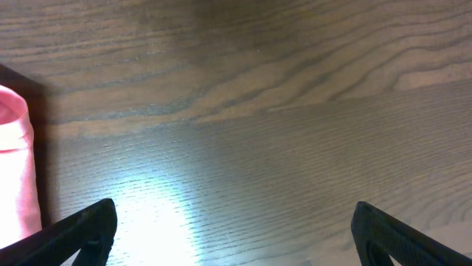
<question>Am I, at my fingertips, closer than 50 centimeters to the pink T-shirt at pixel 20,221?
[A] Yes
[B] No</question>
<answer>A</answer>
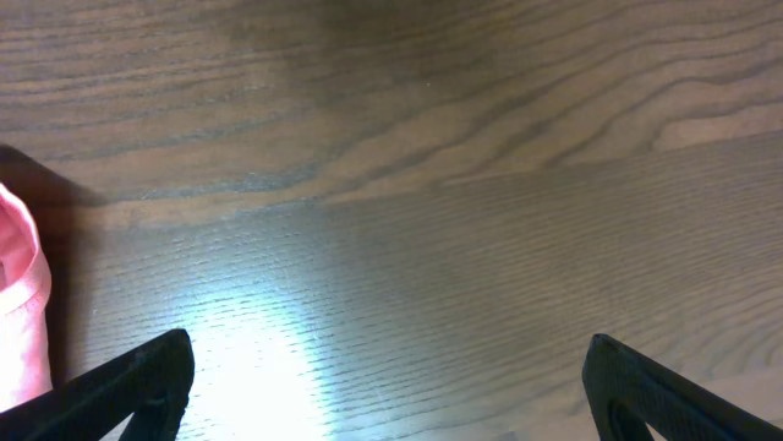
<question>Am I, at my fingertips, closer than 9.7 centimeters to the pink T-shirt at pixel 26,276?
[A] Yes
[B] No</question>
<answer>B</answer>
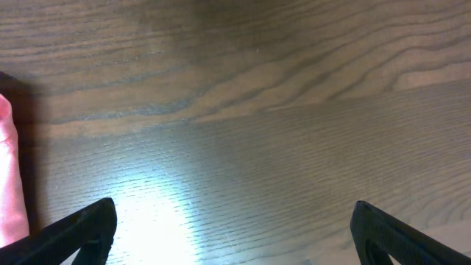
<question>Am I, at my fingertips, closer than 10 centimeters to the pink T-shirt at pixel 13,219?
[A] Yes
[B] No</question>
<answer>B</answer>
